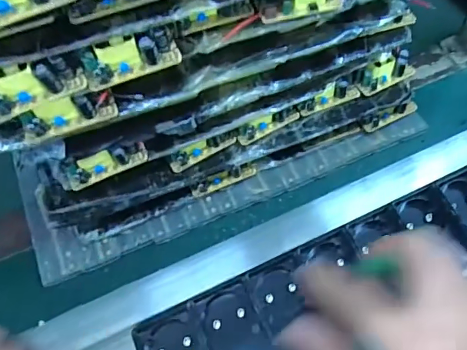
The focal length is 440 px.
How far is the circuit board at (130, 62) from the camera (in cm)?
29.3
